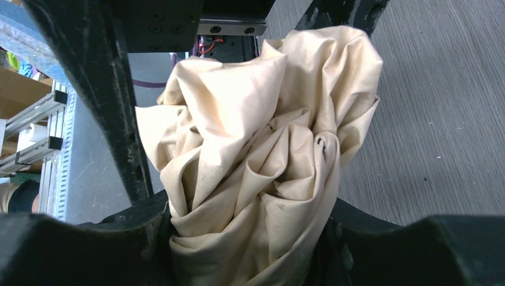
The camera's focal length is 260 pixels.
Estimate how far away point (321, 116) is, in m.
0.07
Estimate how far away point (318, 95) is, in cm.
6.7
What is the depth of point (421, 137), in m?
0.26
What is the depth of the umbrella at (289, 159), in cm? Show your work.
Physical size ≈ 5.5 cm
Edges: (165, 191), (362, 141)
Size in the image = √((362 - 165)² + (191 - 141)²) = 203 px
Distance from the camera = focal length × physical size / size in the image = 260 × 5.5 / 203 = 7.0 cm
